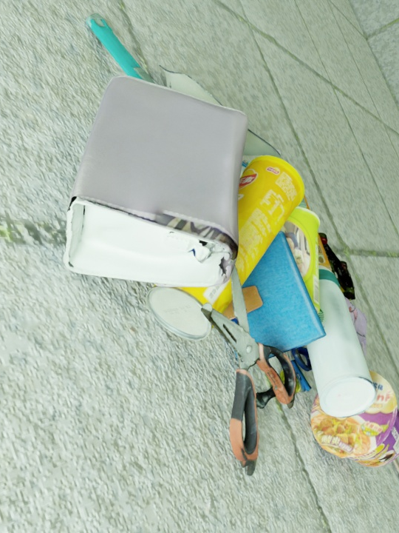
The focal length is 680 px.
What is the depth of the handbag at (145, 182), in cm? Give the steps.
Edges: (154, 83), (154, 284)
True span parallel to the image plane ≈ 18.4 cm
Span in pixels = 284 - 83 = 201 px
Distance from the camera = focal length · true span / span in pixels = 680 · 18.4 / 201 = 62.2 cm
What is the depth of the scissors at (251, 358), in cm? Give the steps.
Edges: (234, 267), (251, 474)
True span parallel to the image plane ≈ 20.3 cm
Span in pixels = √((251 - 234)² + (474 - 267)²) = 208 px
Distance from the camera = focal length · true span / span in pixels = 680 · 20.3 / 208 = 66.4 cm
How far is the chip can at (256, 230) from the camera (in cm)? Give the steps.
Edges: (290, 164), (166, 328)
True span parallel to the image plane ≈ 20.8 cm
Span in pixels = √((290 - 166)² + (328 - 164)²) = 206 px
Distance from the camera = focal length · true span / span in pixels = 680 · 20.8 / 206 = 68.7 cm
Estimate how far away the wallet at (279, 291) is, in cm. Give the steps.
Edges: (277, 234), (322, 337)
True span parallel to the image plane ≈ 12.5 cm
Span in pixels = √((322 - 277)² + (337 - 234)²) = 112 px
Distance from the camera = focal length · true span / span in pixels = 680 · 12.5 / 112 = 75.9 cm
